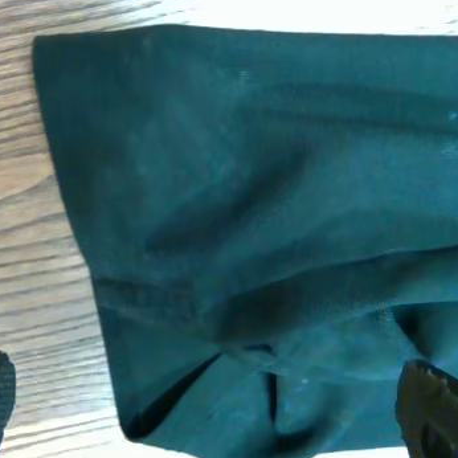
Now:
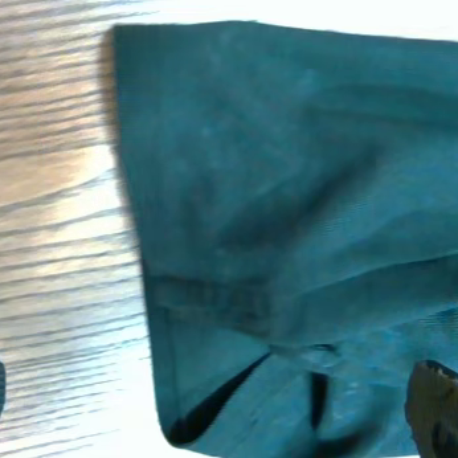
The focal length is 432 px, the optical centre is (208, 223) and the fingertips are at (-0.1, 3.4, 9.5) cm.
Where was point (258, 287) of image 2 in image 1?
[186, 291]
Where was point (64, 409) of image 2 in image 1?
[26, 404]
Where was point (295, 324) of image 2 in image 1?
[226, 326]
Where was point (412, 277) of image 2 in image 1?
[343, 277]
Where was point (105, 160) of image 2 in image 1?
[45, 168]
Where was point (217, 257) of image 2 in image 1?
[146, 261]
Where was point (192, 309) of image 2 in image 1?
[131, 310]
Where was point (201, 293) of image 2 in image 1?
[134, 296]
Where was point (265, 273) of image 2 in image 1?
[192, 277]
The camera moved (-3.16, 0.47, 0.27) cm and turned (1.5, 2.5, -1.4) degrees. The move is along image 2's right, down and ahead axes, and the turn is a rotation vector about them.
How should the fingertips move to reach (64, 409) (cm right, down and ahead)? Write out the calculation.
Match in image 1: (26, 404)
Lens distortion: small
Corrected for the turn = (26, 404) rotated by (-1.5, -2.5, 1.4) degrees = (-4, 416)
Shift in x = -4 − 64 = -68 px
Pixels from centre = -4 − 208 = -212 px
Depth = (focal length × move right − pixels from centre × move ahead) / shift = (432 × (-3.16) − (-212) × 0.27) / (-68) = (-1365.12 − (-57.24)) / (-68) = -1307.88 / (-68) = 19.2 cm
Right of the camera = (x − centre x) × depth / focal length = (64 − 208) × 19.2 / 432 = -6.4 cm
Down from the camera = (y − centre y) × depth / focal length = (409 − 223) × 19.2 / 432 = 8.3 cm
Offset = (right, down, depth) − fingertips = (-6.4, 8.3, 19.2) − (-0.1, 3.4, 9.5) = (-6.3, 4.9, 9.7) cm
If I closed now, would that point be between the fingertips? no
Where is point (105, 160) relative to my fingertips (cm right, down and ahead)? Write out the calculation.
Match in image 1: (45, 168)
Lens distortion: small
Corrected for the turn = (45, 168) rotated by (-1.5, -2.5, 1.4) degrees = (25, 174)
Shift in x = 25 − 105 = -80 px
Pixels from centre = 25 − 208 = -183 px
Depth = (focal length × move right − pixels from centre × move ahead) / shift = (432 × (-3.16) − (-183) × 0.27) / (-80) = (-1365.12 − (-49.41)) / (-80) = -1315.71 / (-80) = 16.4 cm
Right of the camera = (x − centre x) × depth / focal length = (105 − 208) × 16.4 / 432 = -3.9 cm
Down from the camera = (y − centre y) × depth / focal length = (160 − 223) × 16.4 / 432 = -2.4 cm
Offset = (right, down, depth) − fingertips = (-3.9, -2.4, 16.4) − (-0.1, 3.4, 9.5) = (-3.8, -5.8, 6.9) cm
If I closed now, would that point be between the fingertips? no
